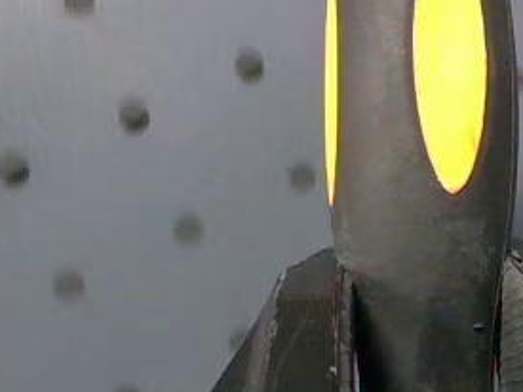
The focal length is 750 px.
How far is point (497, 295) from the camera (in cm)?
9.0
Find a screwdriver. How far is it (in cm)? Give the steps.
Location: (421, 65)
Edge pixels: (337, 255), (506, 252)
Size in pixels = √((506 - 337)² + (255 - 252)²) = 169 px
True size ≈ 2.0 cm
Depth = focal length × true size / size in pixels = 750 × 2.0 / 169 = 8.9 cm
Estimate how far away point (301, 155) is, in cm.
14.6
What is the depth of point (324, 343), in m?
0.075
